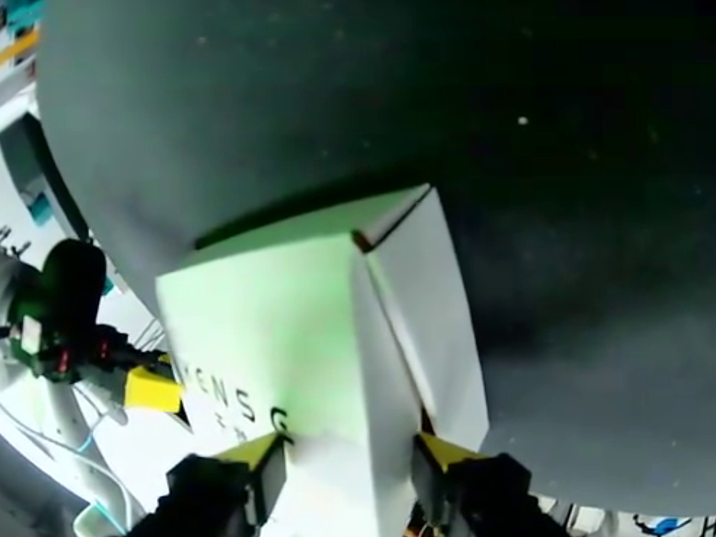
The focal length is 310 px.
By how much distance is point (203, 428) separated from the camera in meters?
0.186

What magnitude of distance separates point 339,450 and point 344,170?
0.309ft

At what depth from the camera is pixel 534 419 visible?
123mm

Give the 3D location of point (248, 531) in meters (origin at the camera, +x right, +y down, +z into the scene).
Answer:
(-0.029, 0.069, 0.054)

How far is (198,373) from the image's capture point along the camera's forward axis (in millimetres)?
159

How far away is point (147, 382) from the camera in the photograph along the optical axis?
16.4 cm

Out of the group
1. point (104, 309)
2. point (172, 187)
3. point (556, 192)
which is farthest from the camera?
point (104, 309)

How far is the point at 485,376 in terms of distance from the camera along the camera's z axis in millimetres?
125

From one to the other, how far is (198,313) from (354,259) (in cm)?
10.7

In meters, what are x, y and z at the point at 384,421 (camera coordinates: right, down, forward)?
(0.008, 0.045, 0.082)

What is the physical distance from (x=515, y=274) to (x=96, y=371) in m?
0.261

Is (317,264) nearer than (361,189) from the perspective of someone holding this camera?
Yes

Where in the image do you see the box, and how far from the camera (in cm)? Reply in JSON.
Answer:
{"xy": [280, 339], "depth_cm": 9.6}

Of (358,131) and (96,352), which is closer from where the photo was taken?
(358,131)

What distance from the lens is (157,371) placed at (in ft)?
0.684

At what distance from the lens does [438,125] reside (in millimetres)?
76

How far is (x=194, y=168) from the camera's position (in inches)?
5.75

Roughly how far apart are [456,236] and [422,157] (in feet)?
0.089
